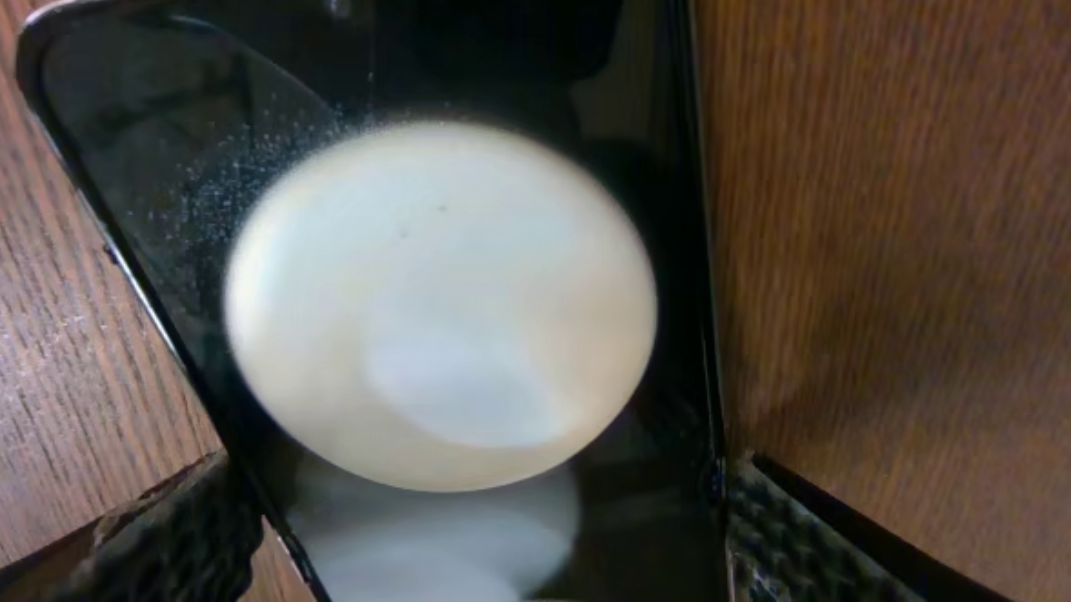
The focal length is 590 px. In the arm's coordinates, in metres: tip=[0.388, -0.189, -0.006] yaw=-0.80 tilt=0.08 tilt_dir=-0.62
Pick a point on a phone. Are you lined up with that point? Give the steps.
Phone: at (204, 68)
Where the gripper would land: (500, 484)
Error right in the picture ~ -0.034 m
Error up in the picture ~ 0.064 m
Picture right, in the arm's axes = (cos(yaw), sin(yaw)) = (cos(-0.80), sin(-0.80)) = (0.697, -0.717)
Picture up, in the arm's axes = (-sin(yaw), cos(yaw)) = (0.717, 0.697)
Move = error right * picture right + error up * picture up = -0.034 * (0.697, -0.717) + 0.064 * (0.717, 0.697) = (0.022, 0.069) m
Target = tip + move = (0.388, -0.189) + (0.022, 0.069) = (0.410, -0.120) m
Length of the move = sqrt(0.022**2 + 0.069**2) = 0.072 m
Lined up (within 0.02 m)? 0.072 >= 0.02, so no
